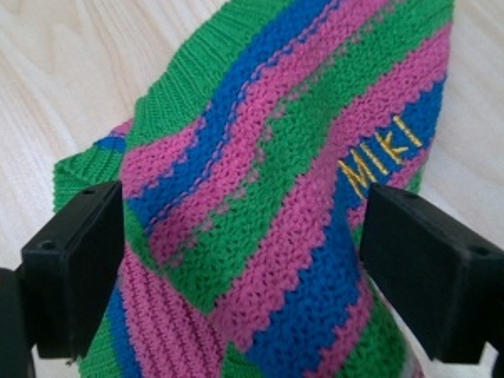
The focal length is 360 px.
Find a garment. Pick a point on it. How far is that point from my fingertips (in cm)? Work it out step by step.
Where the fingertips would meet: at (235, 205), depth ≈ 11.2 cm
Garment: at (288, 159), depth ≈ 9.0 cm
Forward = object depth - fingertip depth = 9.0 - 11.2 = -2.2 cm
Right of the fingertips ≈ 1.1 cm
Down from the fingertips ≈ -1.3 cm
Total distance = √(forward² + right² + down²) = √((-2.2)² + 1.1² + (-1.3)²) = 2.8 cm
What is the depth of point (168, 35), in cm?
16.8
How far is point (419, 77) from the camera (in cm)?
11.2
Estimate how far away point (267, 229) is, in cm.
8.5
